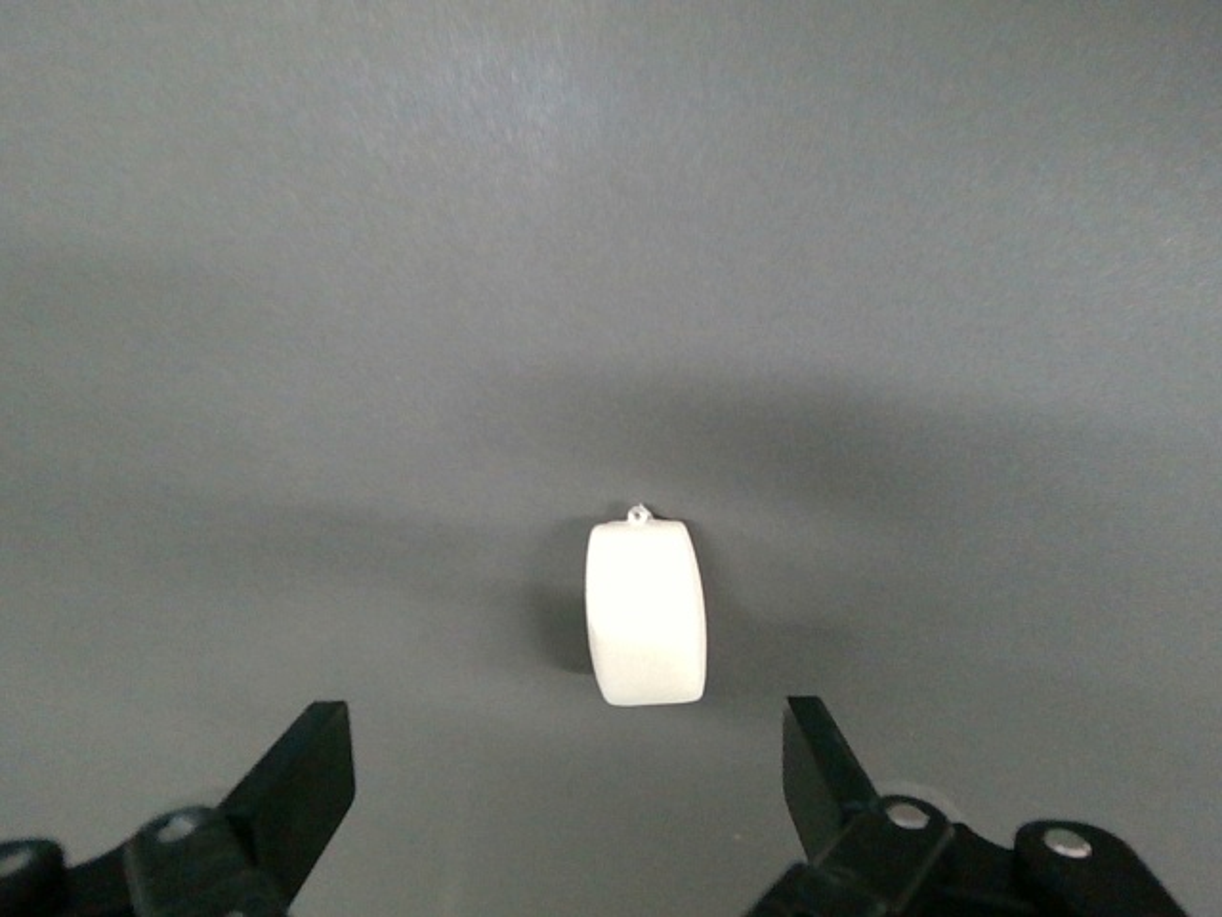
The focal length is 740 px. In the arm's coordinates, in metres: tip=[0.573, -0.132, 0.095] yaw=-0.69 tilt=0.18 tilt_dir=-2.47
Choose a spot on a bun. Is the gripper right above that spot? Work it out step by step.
Bun: at (648, 616)
Going straight down, the gripper lands at: (592, 605)
Error right in the picture ≈ 0.018 m
Error up in the picture ≈ -0.002 m
Picture right, in the arm's axes = (cos(yaw), sin(yaw)) = (cos(-0.69), sin(-0.69)) = (0.771, -0.637)
Picture up, in the arm's axes = (-sin(yaw), cos(yaw)) = (0.637, 0.771)
Move = error right × picture right + error up × picture up = 0.018 × (0.771, -0.637) + (-0.002) × (0.637, 0.771) = (0.013, -0.013) m
Target = tip + move = (0.573, -0.132) + (0.013, -0.013) = (0.586, -0.145) m
Distance to move = √(0.013² + (-0.013)²) = 0.018 m
Lined up (within 0.02 m)? 0.018 < 0.02, so yes
